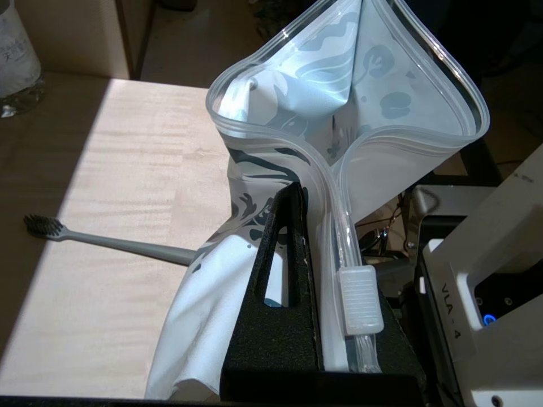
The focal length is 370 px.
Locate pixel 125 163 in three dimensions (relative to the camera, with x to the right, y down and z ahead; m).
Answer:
(-0.117, -0.032, 0.299)

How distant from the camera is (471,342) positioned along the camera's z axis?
1.230ft

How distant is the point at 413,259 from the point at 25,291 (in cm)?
44.0

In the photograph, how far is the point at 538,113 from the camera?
1.723 meters

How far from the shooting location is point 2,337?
213mm

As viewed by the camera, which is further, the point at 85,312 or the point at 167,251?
the point at 167,251

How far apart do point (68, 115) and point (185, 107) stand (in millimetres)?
101

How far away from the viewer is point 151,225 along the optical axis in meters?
0.269

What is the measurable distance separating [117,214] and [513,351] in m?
0.349

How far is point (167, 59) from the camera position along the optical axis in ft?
5.186

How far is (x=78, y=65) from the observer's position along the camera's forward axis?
346mm

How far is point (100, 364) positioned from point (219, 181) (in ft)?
0.503

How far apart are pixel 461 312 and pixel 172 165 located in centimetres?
33.6

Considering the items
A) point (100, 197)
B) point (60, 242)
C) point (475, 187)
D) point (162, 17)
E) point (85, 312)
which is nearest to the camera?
point (85, 312)

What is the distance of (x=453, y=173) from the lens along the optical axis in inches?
21.57

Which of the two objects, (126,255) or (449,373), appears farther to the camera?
(449,373)

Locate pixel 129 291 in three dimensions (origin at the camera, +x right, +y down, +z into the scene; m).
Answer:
(-0.092, 0.057, 0.239)

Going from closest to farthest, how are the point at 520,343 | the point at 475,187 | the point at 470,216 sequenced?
the point at 520,343 → the point at 470,216 → the point at 475,187

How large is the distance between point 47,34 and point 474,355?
503 mm

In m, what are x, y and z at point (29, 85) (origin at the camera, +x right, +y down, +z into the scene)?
(-0.197, -0.096, 0.300)

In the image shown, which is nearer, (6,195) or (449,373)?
(6,195)

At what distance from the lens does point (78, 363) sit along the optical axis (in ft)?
0.692

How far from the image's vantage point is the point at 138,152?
0.307m
